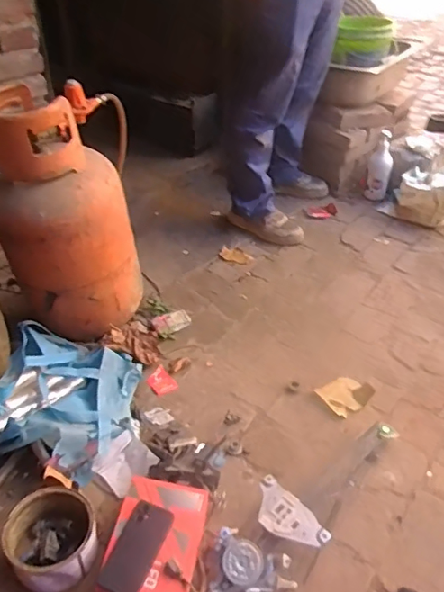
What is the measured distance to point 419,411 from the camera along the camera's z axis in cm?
120.0

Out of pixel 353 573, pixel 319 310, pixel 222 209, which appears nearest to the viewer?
pixel 353 573

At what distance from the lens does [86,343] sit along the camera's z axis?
4.266ft

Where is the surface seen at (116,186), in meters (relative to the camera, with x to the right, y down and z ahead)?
(-0.241, -0.249, 1.182)

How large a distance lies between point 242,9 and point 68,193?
3.521 ft

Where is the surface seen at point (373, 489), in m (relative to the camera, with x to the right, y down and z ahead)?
(0.300, 0.386, 1.031)

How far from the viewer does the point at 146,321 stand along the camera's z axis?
1441mm

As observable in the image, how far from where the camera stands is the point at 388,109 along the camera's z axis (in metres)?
1.954

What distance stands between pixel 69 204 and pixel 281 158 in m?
1.088

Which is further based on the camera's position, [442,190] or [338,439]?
[442,190]

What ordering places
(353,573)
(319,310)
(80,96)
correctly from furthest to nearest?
1. (319,310)
2. (80,96)
3. (353,573)

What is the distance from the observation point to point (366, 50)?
184.5 cm

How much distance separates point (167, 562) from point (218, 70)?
1643mm

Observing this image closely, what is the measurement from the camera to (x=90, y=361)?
1.213 m

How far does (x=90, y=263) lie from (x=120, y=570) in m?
0.641

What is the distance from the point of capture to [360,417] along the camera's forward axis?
1.174 metres

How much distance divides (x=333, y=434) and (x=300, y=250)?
0.748 m

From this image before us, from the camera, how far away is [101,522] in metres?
0.983

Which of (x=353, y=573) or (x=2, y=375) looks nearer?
(x=353, y=573)

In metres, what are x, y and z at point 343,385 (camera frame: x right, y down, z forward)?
(0.296, 0.219, 1.265)

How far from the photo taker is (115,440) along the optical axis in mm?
1086

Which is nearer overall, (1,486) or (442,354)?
(1,486)

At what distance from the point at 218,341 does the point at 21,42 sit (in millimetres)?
936
